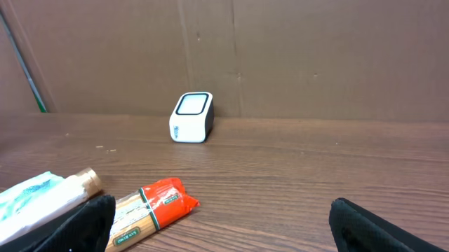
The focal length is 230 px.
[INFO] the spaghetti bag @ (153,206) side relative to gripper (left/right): Left.
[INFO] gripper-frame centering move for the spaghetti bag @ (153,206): Left by 0.097 metres / down by 0.164 metres.
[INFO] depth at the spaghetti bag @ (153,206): 0.315 metres.
